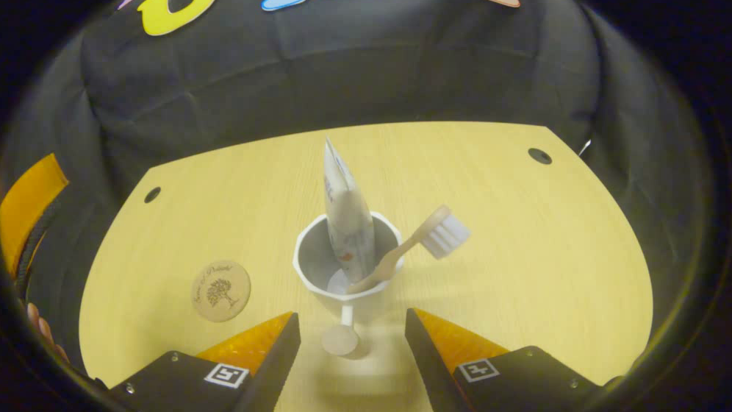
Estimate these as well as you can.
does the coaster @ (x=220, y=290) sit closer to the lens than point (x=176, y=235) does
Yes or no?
Yes.
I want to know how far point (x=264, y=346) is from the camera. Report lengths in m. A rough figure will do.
Depth: 0.09 m.
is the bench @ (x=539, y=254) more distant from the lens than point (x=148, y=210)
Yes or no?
No.
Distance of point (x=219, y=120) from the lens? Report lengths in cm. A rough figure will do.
It's 55 cm away.
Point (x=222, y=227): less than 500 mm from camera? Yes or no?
Yes.
